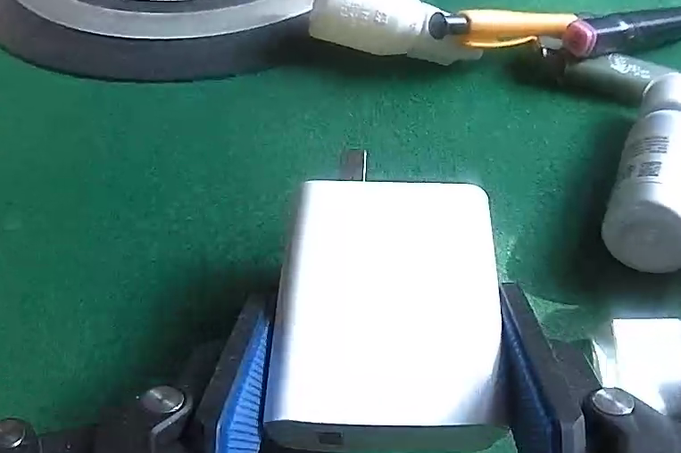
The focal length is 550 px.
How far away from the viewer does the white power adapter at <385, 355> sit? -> about 9.4 cm
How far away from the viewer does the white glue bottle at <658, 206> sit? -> about 15.3 cm
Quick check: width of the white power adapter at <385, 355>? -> about 4.3 cm
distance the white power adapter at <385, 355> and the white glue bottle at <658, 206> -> about 10.4 cm
